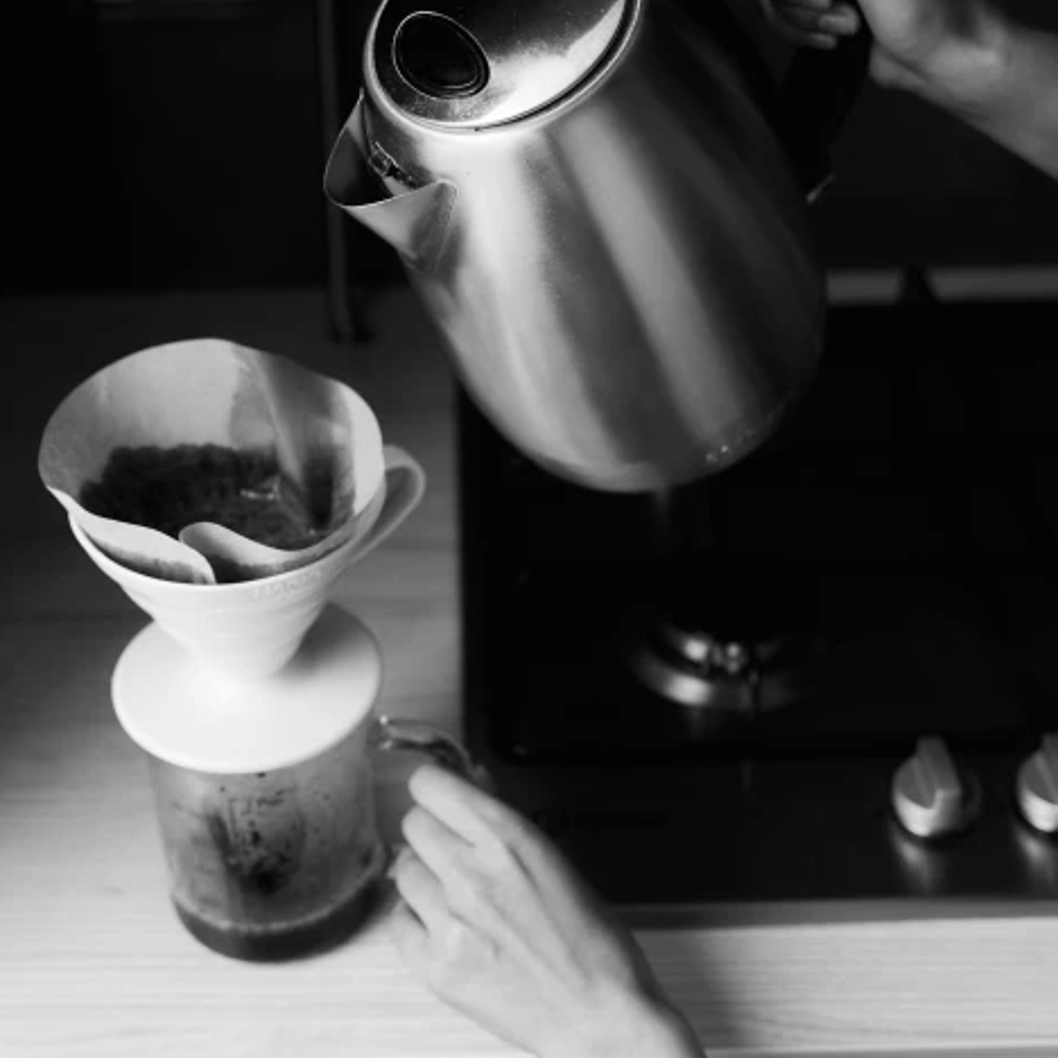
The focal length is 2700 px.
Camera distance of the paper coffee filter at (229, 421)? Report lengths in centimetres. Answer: 108.3
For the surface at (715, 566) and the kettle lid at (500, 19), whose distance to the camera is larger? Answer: surface at (715, 566)
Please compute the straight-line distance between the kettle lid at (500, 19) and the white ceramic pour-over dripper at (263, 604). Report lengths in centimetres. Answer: 23.1
